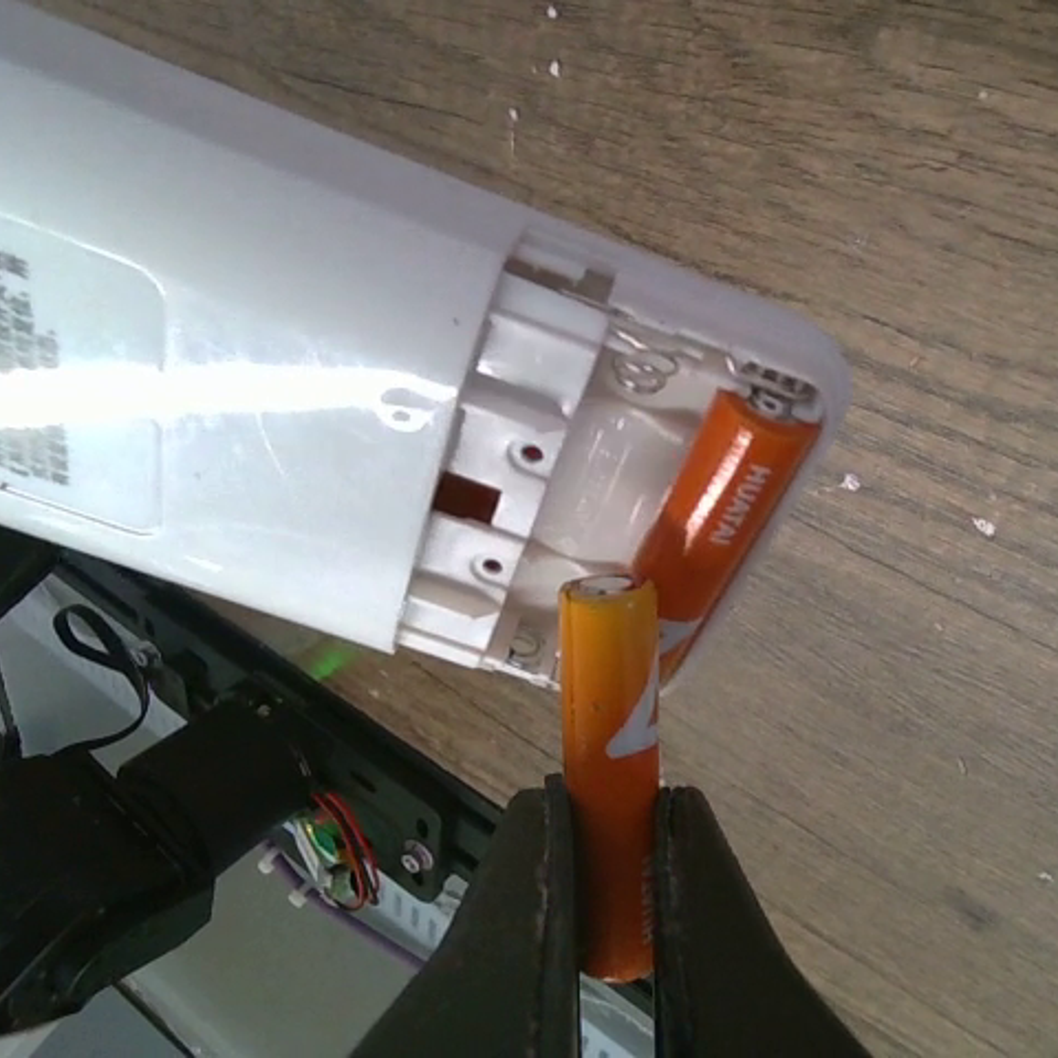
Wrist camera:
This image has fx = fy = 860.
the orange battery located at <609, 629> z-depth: 3 inches
